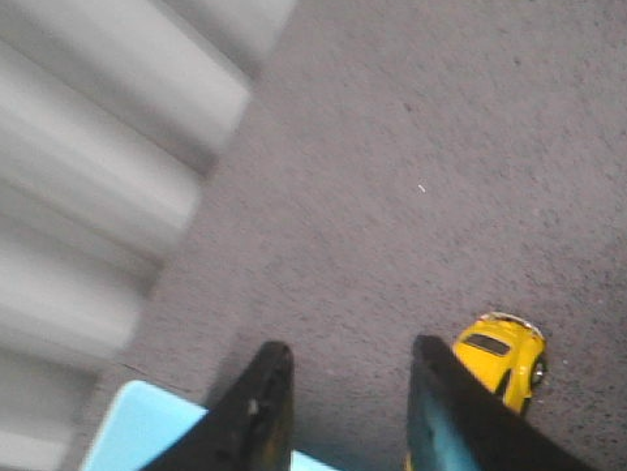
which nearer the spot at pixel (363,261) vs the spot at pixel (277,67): spot at pixel (363,261)
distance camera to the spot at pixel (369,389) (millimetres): 410
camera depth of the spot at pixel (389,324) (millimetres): 424
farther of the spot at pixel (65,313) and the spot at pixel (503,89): spot at pixel (65,313)
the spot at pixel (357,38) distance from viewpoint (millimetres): 581
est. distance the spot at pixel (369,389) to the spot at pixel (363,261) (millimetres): 94
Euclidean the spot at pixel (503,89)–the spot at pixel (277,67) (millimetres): 262
